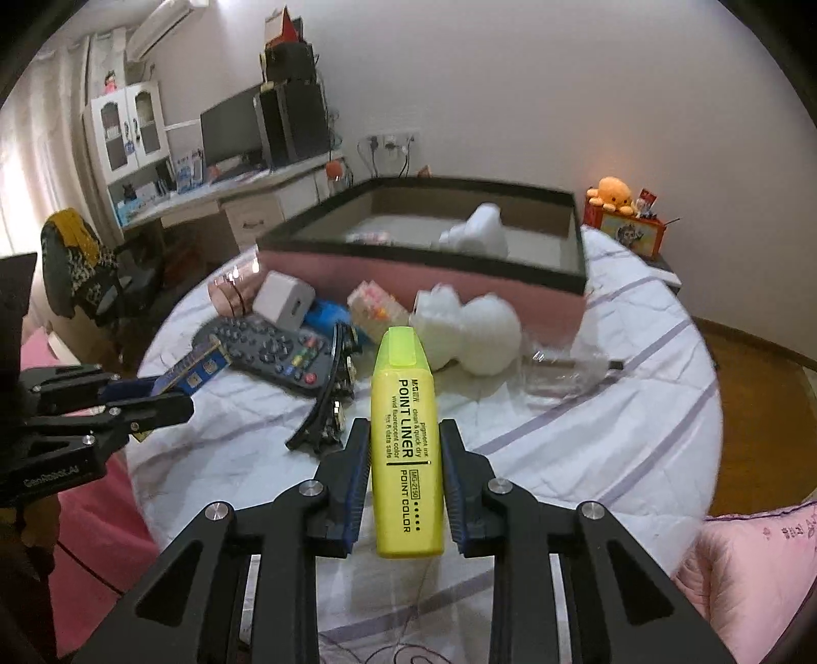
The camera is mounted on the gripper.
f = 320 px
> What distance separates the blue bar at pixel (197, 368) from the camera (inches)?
about 6.0 in
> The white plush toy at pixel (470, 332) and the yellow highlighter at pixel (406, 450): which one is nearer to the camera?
the yellow highlighter
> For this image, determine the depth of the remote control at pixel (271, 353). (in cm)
about 20.8 cm
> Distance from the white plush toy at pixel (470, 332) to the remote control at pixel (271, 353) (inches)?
about 5.3 in
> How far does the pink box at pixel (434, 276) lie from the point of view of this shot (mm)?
about 207 mm
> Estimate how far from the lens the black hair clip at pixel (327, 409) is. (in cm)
about 16.7 cm
